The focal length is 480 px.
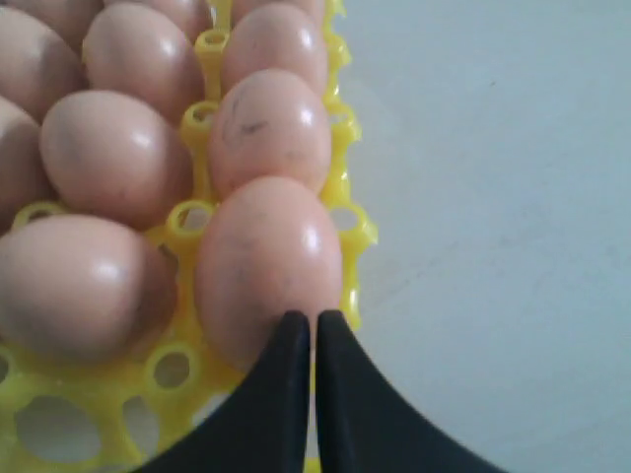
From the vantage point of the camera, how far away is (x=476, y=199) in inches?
8.87

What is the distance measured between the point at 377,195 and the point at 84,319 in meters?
0.138

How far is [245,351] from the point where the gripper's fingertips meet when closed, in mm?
20

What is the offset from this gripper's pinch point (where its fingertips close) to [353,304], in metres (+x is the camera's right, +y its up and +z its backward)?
(0.013, 0.003, -0.038)

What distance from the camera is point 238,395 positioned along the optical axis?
3.15 inches

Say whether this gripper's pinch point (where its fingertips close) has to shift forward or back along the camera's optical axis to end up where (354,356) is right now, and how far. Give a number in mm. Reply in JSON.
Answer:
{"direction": "back", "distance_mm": 28}

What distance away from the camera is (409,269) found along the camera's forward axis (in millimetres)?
204

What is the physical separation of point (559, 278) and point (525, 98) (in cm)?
11.1

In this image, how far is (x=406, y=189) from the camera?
0.748 feet

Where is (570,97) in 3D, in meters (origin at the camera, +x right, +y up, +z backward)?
(0.140, 0.065, -0.268)

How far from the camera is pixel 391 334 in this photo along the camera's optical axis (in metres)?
0.187

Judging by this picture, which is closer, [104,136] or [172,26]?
[104,136]

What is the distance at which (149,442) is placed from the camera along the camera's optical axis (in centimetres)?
15.7

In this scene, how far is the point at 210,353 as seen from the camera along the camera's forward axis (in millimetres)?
138

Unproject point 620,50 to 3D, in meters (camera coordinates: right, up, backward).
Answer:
(0.183, 0.099, -0.292)

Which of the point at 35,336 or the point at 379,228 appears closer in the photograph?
the point at 35,336

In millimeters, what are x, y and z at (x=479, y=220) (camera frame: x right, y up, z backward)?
(74, -2, -219)

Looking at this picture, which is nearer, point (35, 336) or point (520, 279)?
point (35, 336)

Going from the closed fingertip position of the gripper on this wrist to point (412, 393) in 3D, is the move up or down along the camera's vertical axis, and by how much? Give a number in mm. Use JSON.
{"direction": "down", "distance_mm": 31}

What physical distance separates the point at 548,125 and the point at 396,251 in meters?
0.116

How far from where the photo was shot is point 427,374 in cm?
17.8

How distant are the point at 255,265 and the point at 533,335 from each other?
0.402 feet

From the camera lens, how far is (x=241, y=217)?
0.130 meters

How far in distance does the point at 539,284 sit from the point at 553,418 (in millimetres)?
53

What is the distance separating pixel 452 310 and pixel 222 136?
111mm

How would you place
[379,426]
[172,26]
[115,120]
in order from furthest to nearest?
[172,26] > [115,120] > [379,426]

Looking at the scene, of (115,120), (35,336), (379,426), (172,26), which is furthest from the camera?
(172,26)
